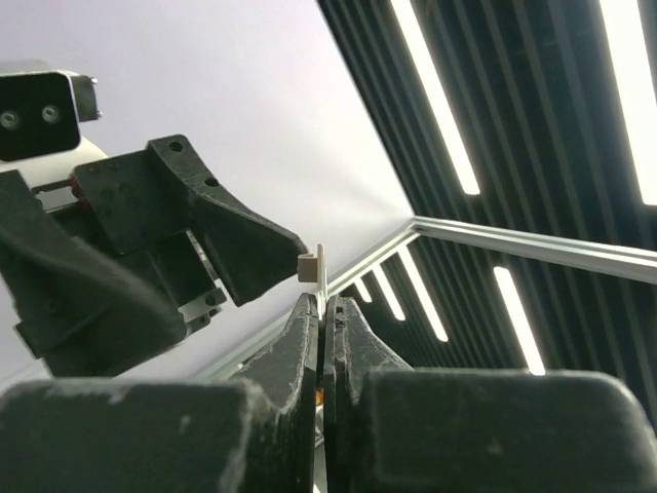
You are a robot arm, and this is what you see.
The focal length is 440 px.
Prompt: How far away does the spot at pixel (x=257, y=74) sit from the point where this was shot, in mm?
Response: about 849 mm

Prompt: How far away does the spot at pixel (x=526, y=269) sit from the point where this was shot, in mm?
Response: about 2760 mm

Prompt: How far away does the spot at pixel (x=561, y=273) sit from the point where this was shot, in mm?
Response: about 2528 mm

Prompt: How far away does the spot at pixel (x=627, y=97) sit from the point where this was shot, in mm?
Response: about 1563 mm

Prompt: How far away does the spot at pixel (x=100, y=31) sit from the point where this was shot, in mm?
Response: about 729 mm

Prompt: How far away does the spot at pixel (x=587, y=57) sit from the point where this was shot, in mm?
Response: about 1791 mm

